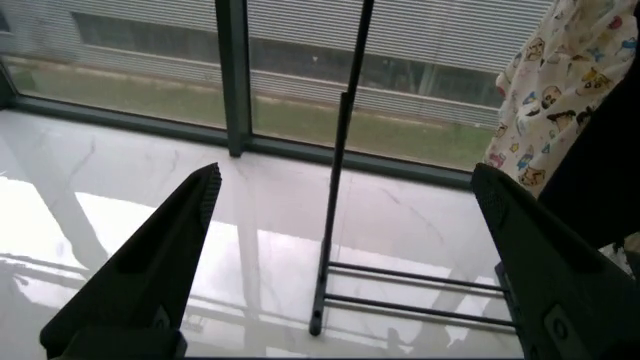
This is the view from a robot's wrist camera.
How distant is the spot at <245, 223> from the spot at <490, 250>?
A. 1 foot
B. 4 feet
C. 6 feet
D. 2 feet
B. 4 feet
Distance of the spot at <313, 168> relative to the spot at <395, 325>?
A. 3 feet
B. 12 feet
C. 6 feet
A. 3 feet
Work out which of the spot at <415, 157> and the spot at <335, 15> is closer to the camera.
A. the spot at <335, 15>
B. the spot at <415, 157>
A. the spot at <335, 15>
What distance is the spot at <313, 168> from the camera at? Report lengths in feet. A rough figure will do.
6 feet
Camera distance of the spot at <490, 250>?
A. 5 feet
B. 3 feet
A. 5 feet
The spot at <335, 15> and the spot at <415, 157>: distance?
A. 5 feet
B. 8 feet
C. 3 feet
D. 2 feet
C. 3 feet
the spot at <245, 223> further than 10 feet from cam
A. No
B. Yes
A. No
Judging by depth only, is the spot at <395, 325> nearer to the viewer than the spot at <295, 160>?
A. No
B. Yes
B. Yes
